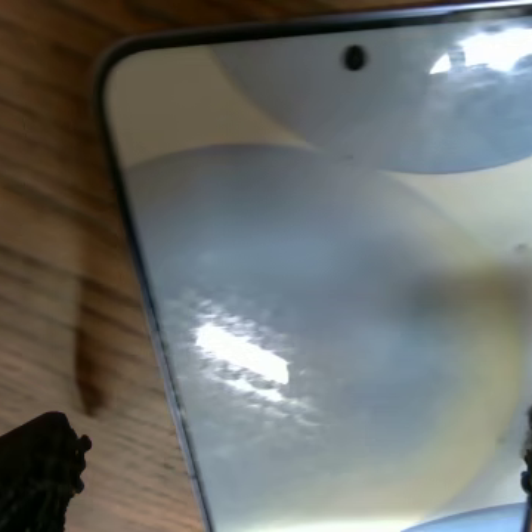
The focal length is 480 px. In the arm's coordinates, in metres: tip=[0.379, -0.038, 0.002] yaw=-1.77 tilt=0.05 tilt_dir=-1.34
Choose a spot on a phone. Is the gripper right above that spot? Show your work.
Phone: pixel (359, 154)
Where the gripper would land: (301, 420)
Offset right in the image ≈ 0.009 m
Offset up in the image ≈ 0.056 m
Image right, in the arm's axes = (cos(yaw), sin(yaw)) = (cos(-1.77), sin(-1.77)) = (-0.198, -0.980)
Image up, in the arm's axes = (-sin(yaw), cos(yaw)) = (0.980, -0.198)
Move = offset right * image right + offset up * image up = 0.009 * (-0.198, -0.980) + 0.056 * (0.980, -0.198) = (0.053, -0.020) m
Goal = tip + move = (0.379, -0.038) + (0.053, -0.020) = (0.432, -0.058) m
Length of the move = sqrt(0.053^2 + (-0.020)^2) = 0.057 m
Lined up (within 0.02 m)? 0.057 >= 0.02, so no
